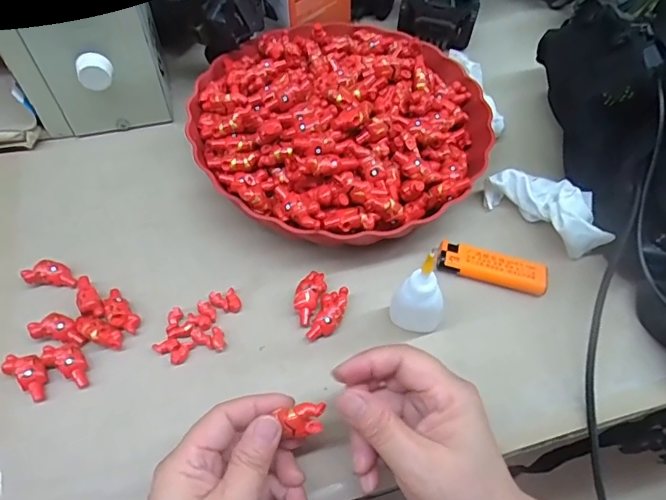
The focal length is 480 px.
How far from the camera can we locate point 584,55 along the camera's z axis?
382mm

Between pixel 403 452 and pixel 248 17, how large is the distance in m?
0.376

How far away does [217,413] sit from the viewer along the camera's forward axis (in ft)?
0.867

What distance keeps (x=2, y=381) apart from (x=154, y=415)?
0.099m

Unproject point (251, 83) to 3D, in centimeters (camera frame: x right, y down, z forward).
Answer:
(-6.9, -14.1, 41.0)

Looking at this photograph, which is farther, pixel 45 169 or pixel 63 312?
pixel 45 169

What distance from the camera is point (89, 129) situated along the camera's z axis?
0.438 meters

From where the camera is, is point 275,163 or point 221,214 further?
point 221,214

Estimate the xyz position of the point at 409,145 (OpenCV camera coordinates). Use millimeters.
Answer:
(57, -78, 365)

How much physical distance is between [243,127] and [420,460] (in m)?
0.256

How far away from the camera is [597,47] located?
37.3cm

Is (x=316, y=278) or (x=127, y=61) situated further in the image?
(x=127, y=61)

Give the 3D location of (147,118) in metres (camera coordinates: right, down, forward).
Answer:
(-0.170, -0.120, 0.443)

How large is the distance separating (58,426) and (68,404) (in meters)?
0.014

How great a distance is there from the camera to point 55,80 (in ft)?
1.285

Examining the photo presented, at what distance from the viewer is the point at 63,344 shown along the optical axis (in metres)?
0.322

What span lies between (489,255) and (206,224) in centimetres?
22.1

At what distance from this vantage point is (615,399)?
329 millimetres

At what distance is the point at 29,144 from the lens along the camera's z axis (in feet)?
1.388

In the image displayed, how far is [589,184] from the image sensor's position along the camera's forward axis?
15.13 inches

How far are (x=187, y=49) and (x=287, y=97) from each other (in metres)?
0.215
